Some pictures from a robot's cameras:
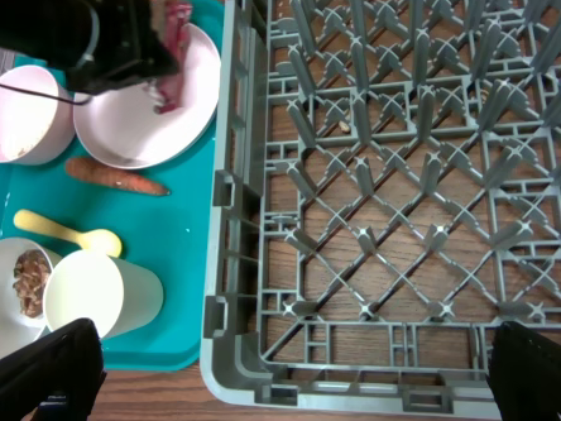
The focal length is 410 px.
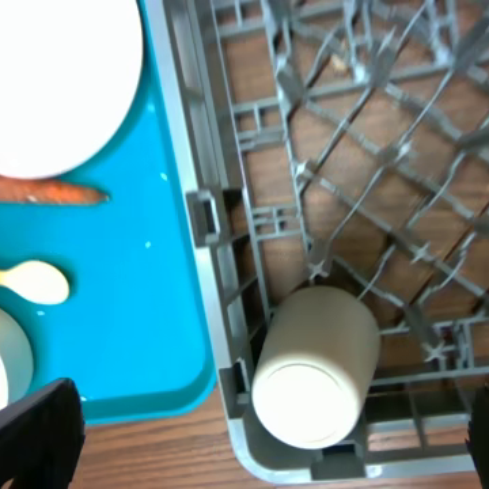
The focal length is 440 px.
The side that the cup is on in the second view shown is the right.
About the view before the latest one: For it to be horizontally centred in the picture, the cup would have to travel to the right.
